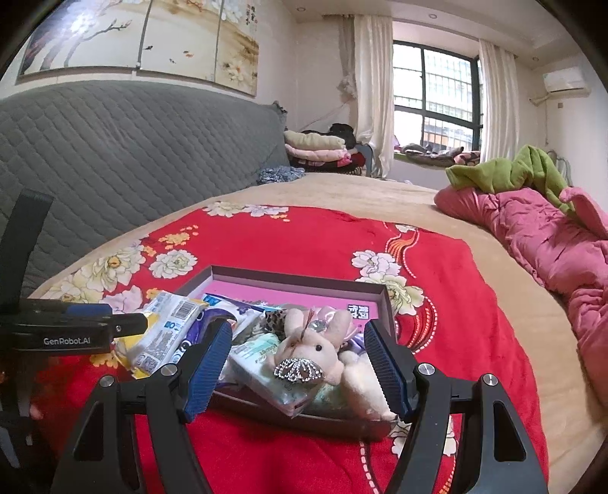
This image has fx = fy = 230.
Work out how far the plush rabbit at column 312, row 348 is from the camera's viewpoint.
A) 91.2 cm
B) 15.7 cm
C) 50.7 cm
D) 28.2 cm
B

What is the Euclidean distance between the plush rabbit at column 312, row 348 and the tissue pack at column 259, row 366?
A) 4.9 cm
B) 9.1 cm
A

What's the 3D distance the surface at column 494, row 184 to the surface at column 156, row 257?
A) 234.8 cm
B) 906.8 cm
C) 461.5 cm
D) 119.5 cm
D

